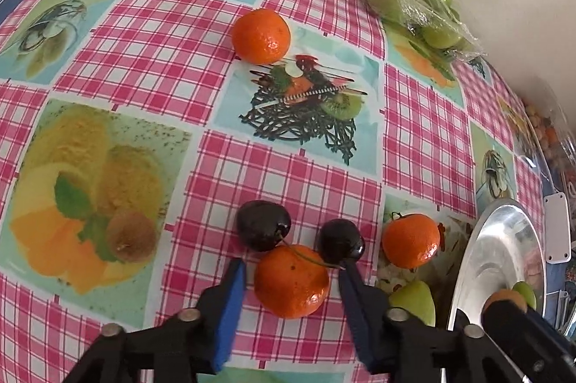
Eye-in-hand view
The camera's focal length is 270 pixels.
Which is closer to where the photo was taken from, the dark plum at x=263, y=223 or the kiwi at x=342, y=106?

Going with the dark plum.

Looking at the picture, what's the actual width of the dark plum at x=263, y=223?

The dark plum at x=263, y=223: about 2.6 cm.

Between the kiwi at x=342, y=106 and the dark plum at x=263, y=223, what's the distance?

Straight line: 11.2 cm.

